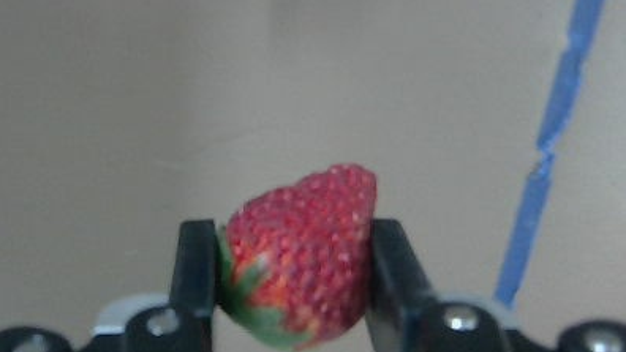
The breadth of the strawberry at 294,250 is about 2.8 cm.
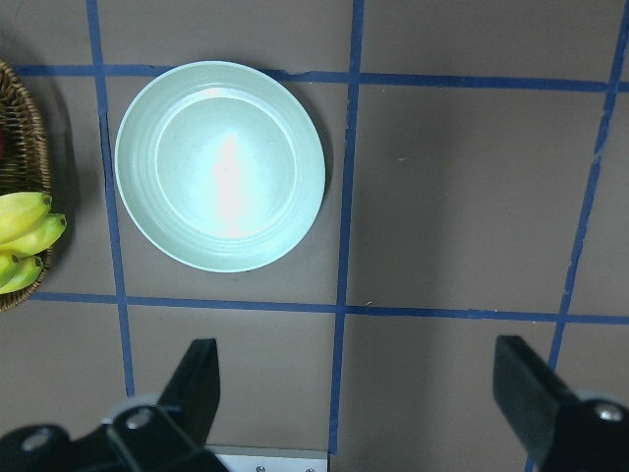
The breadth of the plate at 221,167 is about 19.4 cm.
